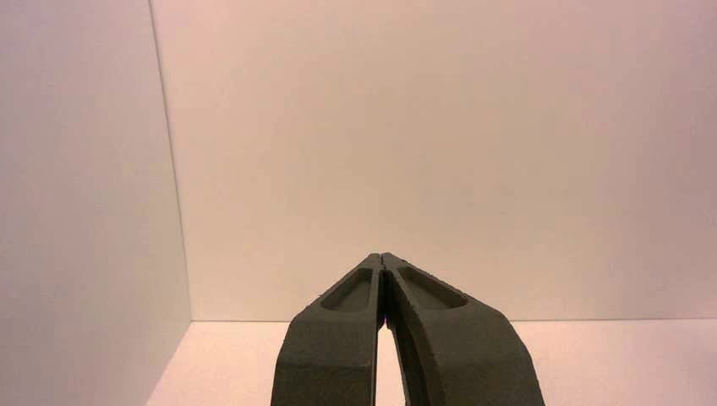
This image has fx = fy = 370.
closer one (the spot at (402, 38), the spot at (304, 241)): spot at (402, 38)
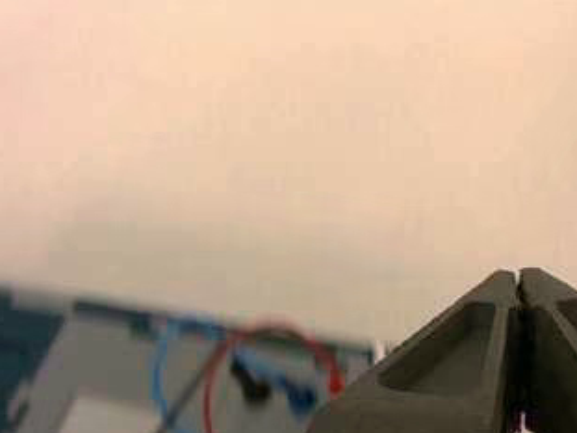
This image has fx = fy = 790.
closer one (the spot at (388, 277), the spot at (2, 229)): spot at (388, 277)
